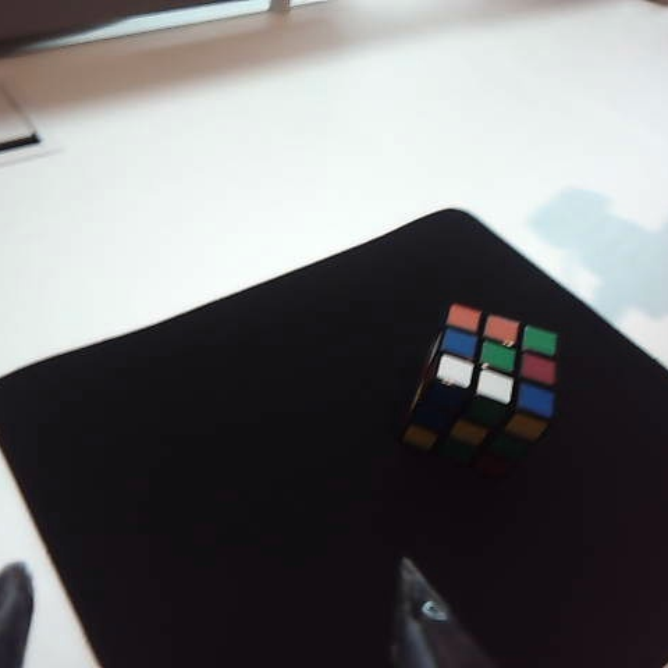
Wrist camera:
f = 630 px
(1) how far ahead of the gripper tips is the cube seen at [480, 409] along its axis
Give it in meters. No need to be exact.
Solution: 0.18 m
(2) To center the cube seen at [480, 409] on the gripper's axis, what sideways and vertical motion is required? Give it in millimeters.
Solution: Right: 106 mm and down: 97 mm
